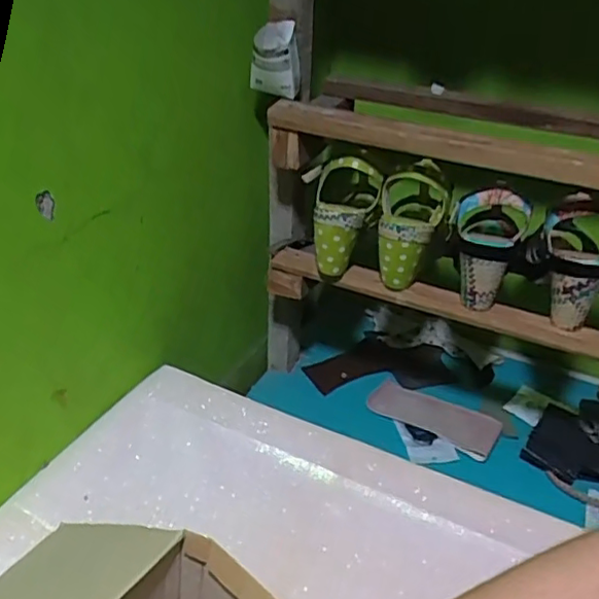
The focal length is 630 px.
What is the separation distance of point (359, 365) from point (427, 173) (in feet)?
1.34

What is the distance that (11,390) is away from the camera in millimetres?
569

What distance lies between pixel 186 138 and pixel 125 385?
12.44 inches

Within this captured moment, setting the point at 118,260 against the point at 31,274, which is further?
the point at 118,260

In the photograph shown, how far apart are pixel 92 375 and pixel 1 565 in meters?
0.20

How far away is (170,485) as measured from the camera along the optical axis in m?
0.63

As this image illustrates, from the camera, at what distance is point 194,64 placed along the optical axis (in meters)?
0.72

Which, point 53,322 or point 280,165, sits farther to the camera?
point 280,165

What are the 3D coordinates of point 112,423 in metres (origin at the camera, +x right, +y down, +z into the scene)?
(-0.203, 0.134, 0.680)

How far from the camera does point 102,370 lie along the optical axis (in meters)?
0.67

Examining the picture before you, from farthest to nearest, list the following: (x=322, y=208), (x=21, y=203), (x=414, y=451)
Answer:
1. (x=414, y=451)
2. (x=322, y=208)
3. (x=21, y=203)

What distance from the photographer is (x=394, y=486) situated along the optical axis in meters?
0.64

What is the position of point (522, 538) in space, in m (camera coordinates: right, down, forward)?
(0.209, 0.224, 0.588)

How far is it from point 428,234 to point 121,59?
1.191 ft

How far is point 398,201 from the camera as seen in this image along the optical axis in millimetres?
841

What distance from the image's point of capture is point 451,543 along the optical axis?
0.59 meters

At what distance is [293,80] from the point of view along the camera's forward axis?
0.71 meters

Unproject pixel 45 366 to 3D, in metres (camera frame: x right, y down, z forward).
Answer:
(-0.244, 0.065, 0.603)

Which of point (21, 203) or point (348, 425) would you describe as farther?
point (348, 425)

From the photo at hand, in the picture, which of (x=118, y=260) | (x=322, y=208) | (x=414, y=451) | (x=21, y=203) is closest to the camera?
(x=21, y=203)

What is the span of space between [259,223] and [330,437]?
0.36m

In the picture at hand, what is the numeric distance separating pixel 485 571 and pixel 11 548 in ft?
1.39

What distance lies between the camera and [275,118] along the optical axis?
2.285 feet
